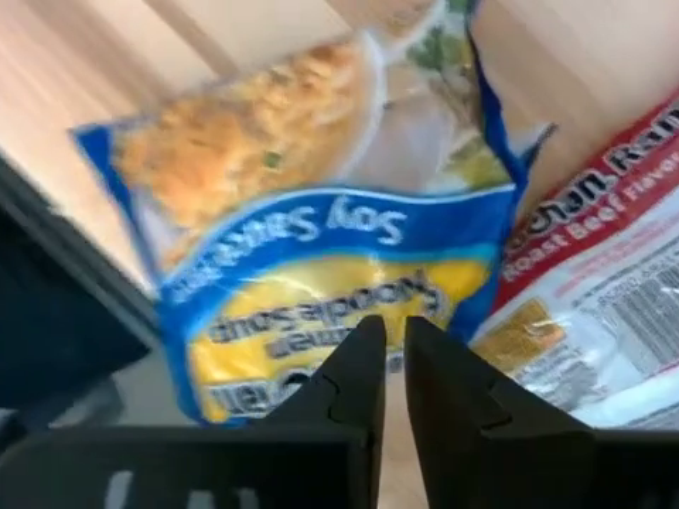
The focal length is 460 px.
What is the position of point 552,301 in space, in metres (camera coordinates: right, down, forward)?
(0.064, 0.014, 0.133)

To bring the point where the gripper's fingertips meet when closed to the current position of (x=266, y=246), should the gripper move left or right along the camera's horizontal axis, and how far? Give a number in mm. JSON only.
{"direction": "left", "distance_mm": 34}

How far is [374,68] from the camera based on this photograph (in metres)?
0.12

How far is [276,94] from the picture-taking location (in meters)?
0.12

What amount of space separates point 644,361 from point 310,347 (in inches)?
3.71

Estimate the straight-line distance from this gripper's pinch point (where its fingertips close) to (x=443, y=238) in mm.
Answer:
31

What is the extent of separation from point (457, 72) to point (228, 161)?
6.8 centimetres

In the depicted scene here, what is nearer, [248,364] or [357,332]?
[357,332]

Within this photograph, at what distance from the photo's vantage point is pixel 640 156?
125 millimetres

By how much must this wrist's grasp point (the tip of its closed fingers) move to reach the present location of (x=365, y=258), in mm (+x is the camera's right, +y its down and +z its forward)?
(-7, -17, 15)

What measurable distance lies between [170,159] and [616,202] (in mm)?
130

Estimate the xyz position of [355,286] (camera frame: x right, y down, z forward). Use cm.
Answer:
(0.5, 0.9, 12.6)

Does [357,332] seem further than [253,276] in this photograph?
No

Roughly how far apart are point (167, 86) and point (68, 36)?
4.5cm

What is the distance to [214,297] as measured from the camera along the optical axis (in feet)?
0.43

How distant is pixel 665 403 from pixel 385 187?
0.10 metres

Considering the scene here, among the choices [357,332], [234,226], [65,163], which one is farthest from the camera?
[65,163]

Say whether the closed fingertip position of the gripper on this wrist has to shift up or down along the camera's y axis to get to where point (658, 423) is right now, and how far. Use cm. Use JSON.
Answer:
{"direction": "down", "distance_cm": 2.9}

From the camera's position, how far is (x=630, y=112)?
0.13m

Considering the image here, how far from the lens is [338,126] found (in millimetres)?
121

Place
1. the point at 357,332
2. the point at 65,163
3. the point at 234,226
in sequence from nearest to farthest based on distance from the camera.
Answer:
the point at 357,332 → the point at 234,226 → the point at 65,163

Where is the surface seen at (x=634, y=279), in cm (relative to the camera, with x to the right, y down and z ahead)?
(8.3, 0.7, 12.2)

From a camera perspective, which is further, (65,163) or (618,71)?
(65,163)

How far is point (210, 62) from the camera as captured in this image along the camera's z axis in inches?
5.92

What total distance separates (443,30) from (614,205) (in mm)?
70

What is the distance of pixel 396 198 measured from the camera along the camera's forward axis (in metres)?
0.12

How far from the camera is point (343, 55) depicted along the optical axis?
0.392ft
